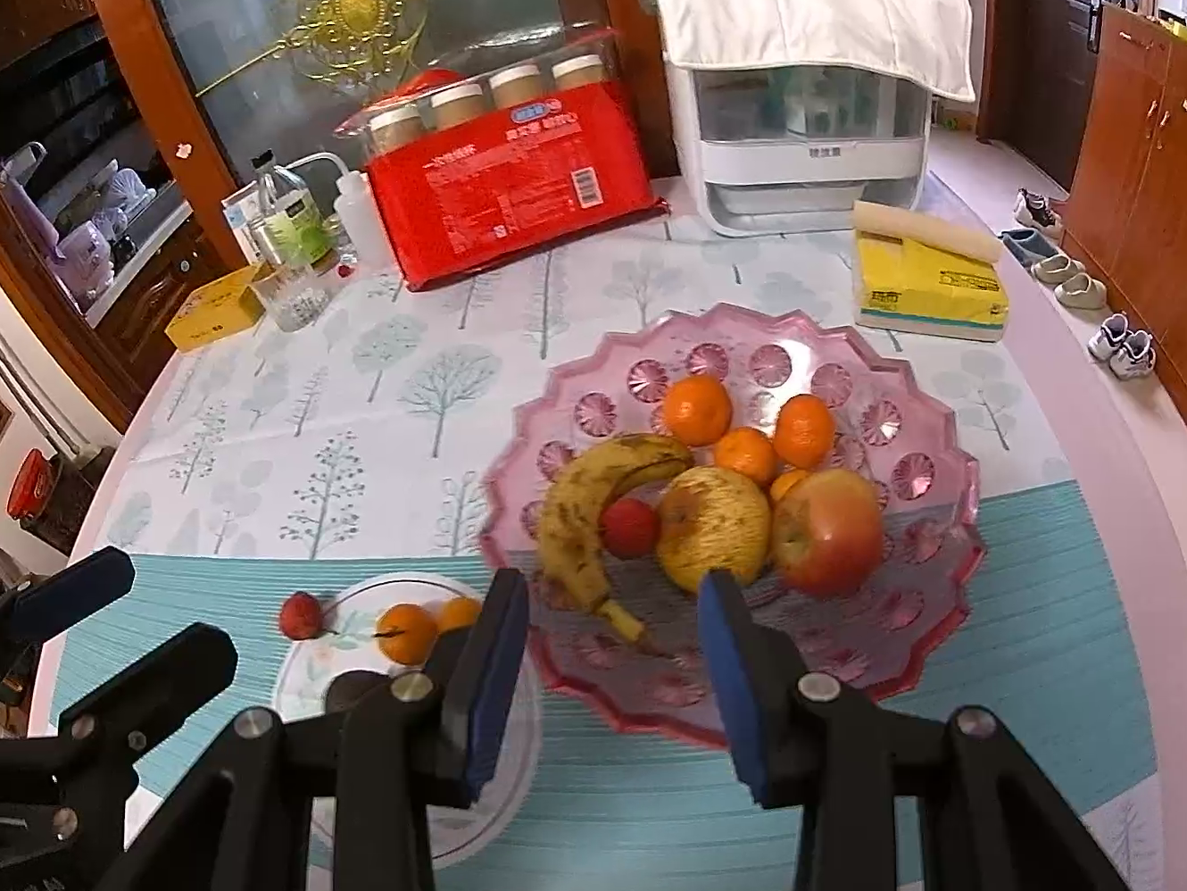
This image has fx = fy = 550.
Prompt: What depth does the camera see the white plate at in millimetres? Reply in plain English.
Response: Estimated at 325 mm.

Prompt: I'm wondering whether the strawberry @ (627, 525) is less wide than 60 mm. (yes/no)
Response: yes

Prompt: Guess how far the red apple @ (825, 541) is from the lens. (in millimetres) Reply in plain English.
Response: It's about 247 mm away.

Prompt: Nearer to camera: the banana @ (622, 464), or the yellow tissue pack @ (915, 287)? Reply in plain English.
Response: The banana is closest.

